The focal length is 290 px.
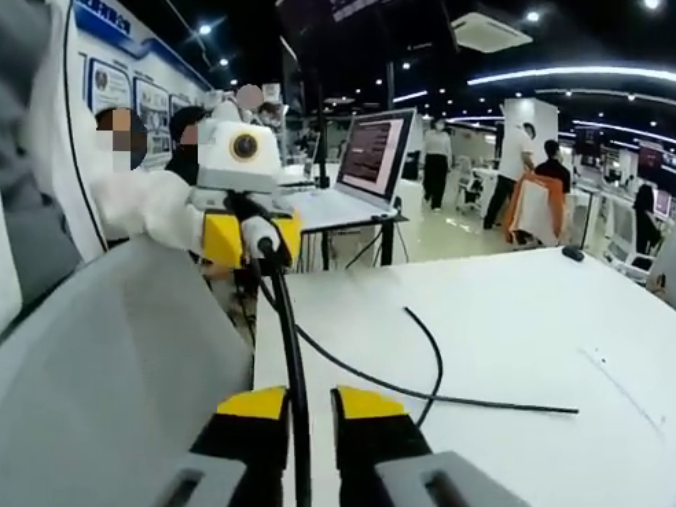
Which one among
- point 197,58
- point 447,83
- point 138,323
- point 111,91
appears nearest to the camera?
point 138,323

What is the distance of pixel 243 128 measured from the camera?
23.7 cm

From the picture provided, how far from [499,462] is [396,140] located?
64.9cm

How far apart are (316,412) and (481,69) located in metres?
5.50

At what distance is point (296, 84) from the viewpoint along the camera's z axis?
1.37 metres

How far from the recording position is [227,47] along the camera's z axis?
3398mm

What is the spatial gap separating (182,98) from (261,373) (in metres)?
4.14

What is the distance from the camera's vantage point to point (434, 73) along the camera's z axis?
4506 mm

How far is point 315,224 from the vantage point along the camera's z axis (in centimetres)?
60.3

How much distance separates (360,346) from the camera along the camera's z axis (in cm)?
44.5

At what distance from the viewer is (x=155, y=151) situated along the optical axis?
2.52 metres

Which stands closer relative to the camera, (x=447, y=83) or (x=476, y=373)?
(x=476, y=373)

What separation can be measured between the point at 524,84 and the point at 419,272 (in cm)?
544.3

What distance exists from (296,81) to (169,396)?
1.54 m

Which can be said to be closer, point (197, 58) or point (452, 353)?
point (452, 353)

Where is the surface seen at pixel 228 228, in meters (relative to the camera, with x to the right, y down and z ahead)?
(-0.067, -0.015, 0.168)

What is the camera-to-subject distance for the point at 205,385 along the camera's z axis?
0.977ft

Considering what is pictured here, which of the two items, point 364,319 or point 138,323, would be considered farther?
point 364,319

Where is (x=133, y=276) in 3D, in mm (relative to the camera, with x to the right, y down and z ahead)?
(-220, 24, 258)

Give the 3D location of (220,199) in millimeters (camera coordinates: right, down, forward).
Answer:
(-97, -45, 225)

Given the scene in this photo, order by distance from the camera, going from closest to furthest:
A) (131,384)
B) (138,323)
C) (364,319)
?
1. (131,384)
2. (138,323)
3. (364,319)

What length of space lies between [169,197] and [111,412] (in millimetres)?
241

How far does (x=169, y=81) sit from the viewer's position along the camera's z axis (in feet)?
8.73
